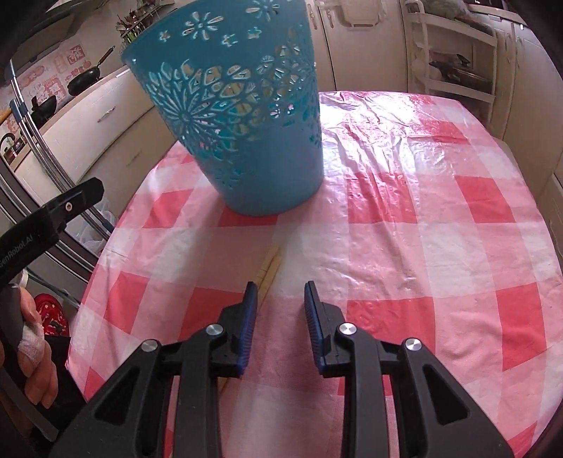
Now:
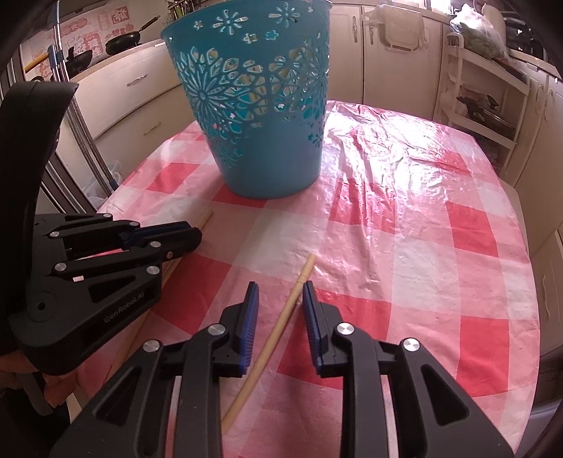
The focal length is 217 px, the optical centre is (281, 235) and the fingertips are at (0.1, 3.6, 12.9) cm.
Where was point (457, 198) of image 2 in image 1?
[464, 170]
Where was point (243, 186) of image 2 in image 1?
[248, 205]
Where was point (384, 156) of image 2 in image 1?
[383, 141]
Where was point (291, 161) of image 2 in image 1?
[296, 169]
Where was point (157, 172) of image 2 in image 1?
[150, 206]
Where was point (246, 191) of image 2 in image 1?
[252, 209]
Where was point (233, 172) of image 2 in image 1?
[235, 193]
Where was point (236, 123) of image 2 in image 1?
[230, 140]
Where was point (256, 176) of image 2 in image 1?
[261, 192]
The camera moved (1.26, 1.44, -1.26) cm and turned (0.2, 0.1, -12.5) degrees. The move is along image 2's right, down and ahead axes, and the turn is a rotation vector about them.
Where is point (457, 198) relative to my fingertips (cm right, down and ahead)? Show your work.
In image 1: (464, 170)
Lens distortion: too large to triangulate
Depth by eye ≈ 15.9 cm
Right of the camera ≈ 17.4 cm
Down from the camera ≈ -3.7 cm
Offset = (right, down, depth) - fingertips = (17.4, -3.7, 15.9) - (0.1, 3.6, 12.9) = (17.3, -7.3, 3.0) cm
Between the fingers? no
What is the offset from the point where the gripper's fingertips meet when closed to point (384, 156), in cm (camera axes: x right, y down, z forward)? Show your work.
In image 1: (383, 141)
Lens distortion: too large to triangulate
Depth by eye ≈ 20.8 cm
Right of the camera ≈ 11.4 cm
Down from the camera ≈ -8.7 cm
Offset = (right, down, depth) - fingertips = (11.4, -8.7, 20.8) - (0.1, 3.6, 12.9) = (11.3, -12.3, 7.9) cm
Between the fingers? no
